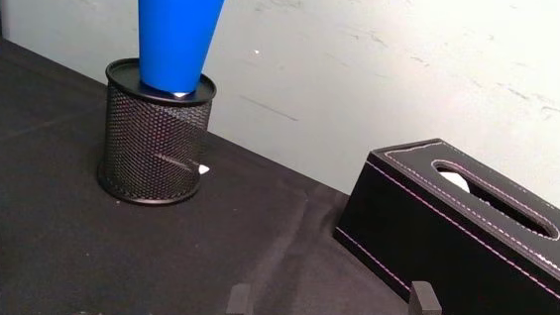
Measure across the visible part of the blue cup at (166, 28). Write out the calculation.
Real span ≈ 5.0 cm
Endpoints: (138, 20), (209, 42)
Span in pixels = √((209 - 138)² + (42 - 20)²) = 74 px
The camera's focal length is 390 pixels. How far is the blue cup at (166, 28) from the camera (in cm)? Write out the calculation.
Distance = focal length · real span / span in pixels = 390 · 5.0 / 74 = 26.4 cm
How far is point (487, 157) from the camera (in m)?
0.62
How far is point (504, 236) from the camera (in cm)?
27.1
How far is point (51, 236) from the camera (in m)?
0.27
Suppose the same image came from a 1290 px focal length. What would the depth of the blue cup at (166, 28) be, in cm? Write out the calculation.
Distance = focal length · real span / span in pixels = 1290 · 5.0 / 74 = 87.2 cm
